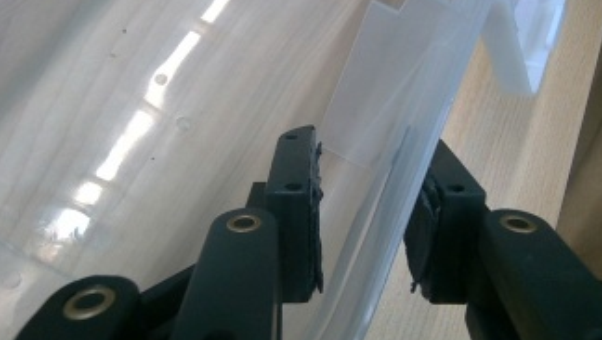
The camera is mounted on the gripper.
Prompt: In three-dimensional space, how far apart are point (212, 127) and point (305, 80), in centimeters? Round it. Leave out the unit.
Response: 5

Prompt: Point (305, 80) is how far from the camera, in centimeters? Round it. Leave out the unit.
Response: 19

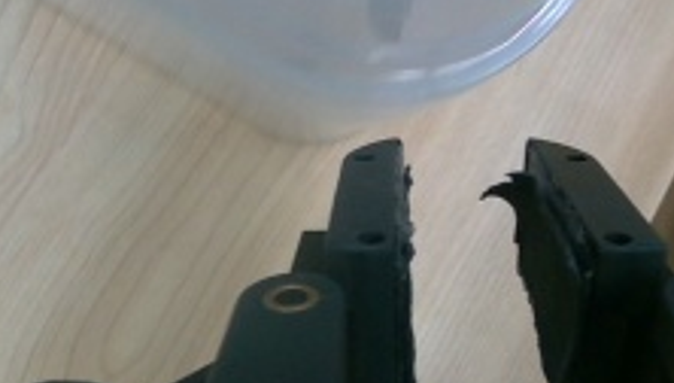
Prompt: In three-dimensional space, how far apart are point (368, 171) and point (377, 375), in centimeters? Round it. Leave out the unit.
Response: 3

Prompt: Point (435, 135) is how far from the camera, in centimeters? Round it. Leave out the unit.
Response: 21

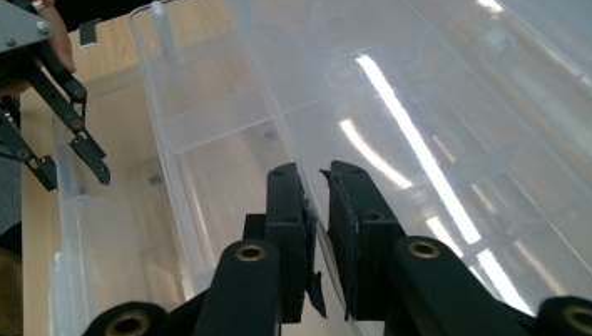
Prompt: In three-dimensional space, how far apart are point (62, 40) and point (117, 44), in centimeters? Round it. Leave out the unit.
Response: 24

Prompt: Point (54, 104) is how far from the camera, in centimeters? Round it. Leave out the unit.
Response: 24

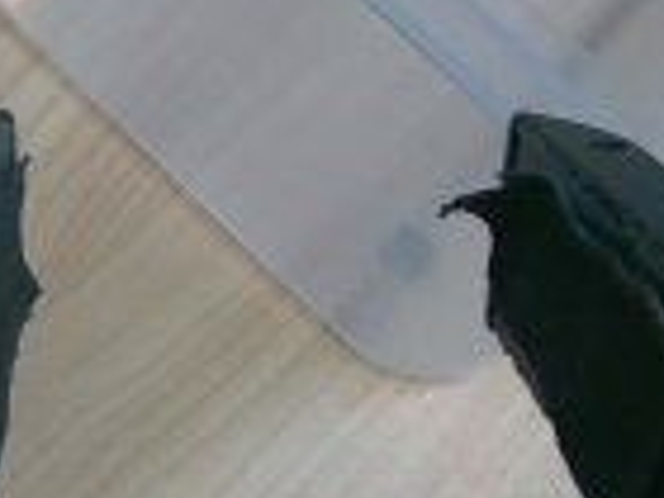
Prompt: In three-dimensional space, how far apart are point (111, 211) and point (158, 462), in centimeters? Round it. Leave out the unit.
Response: 5

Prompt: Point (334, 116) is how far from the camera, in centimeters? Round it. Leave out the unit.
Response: 19

